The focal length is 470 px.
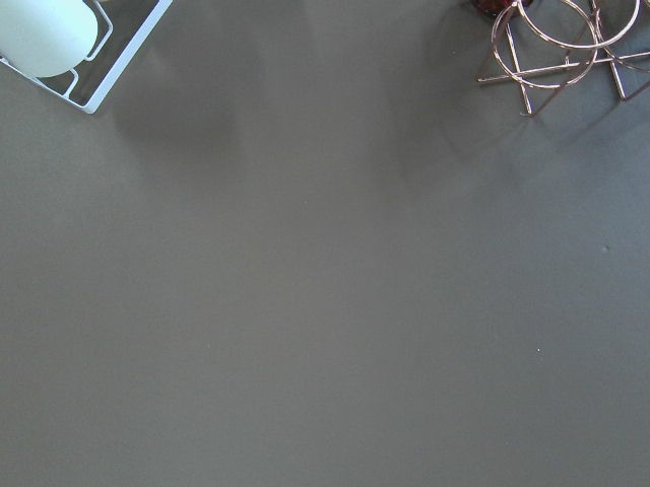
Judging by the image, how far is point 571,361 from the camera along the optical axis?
39.9cm

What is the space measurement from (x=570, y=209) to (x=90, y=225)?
17.06 inches

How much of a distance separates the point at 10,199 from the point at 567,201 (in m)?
0.511

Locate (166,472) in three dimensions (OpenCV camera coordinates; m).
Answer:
(-0.133, 0.189, 0.394)

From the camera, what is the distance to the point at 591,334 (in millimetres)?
402

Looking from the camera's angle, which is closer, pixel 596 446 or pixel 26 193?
pixel 596 446

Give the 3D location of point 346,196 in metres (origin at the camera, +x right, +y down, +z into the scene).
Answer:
(0.019, -0.045, 0.429)

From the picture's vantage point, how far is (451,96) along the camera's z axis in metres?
0.443

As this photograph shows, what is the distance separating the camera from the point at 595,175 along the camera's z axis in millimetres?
426

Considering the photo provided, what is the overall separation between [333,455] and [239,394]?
94mm

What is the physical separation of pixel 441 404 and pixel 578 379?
4.61 inches

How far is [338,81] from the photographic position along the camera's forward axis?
0.449 meters

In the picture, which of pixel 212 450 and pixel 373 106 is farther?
pixel 373 106

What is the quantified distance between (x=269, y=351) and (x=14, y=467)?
237mm

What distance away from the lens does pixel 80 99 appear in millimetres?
451

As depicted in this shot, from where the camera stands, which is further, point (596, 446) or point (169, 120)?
point (169, 120)

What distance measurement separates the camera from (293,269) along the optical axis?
420mm

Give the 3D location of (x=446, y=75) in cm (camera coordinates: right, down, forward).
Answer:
(11.4, -16.2, 44.7)

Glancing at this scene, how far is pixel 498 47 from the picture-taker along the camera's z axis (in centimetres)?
45.1

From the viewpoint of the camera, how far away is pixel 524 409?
39.3 cm

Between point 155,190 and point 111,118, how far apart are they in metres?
0.086
